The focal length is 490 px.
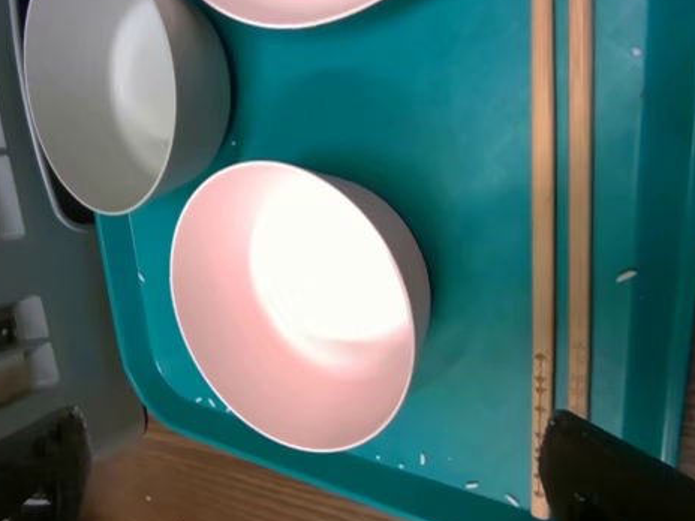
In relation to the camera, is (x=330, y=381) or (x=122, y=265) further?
(x=122, y=265)

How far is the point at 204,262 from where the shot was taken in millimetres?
224

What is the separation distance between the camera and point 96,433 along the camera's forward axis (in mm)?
324

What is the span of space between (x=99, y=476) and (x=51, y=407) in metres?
0.156

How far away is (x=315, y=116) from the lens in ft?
0.702

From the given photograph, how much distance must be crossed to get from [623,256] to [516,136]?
0.054 m

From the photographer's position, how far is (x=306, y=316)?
0.240 metres

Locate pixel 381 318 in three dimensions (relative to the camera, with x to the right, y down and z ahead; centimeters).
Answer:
(1.5, 2.6, 22.0)

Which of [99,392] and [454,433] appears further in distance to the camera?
[99,392]

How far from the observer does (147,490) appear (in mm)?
379

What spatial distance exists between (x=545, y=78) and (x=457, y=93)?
30 millimetres

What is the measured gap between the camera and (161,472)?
36.3 cm

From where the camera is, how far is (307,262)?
0.231m

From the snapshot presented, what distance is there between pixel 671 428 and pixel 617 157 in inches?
3.46

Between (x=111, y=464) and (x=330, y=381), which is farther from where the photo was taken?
(x=111, y=464)

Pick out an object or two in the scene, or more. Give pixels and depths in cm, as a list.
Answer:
- grey-green bowl (114, 87): 26.6 cm
- teal tray (481, 93): 17.8 cm
- pinkish bowl (292, 303): 24.1 cm

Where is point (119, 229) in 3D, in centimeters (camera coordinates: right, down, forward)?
(-14.5, -2.0, 29.8)

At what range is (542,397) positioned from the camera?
0.630ft
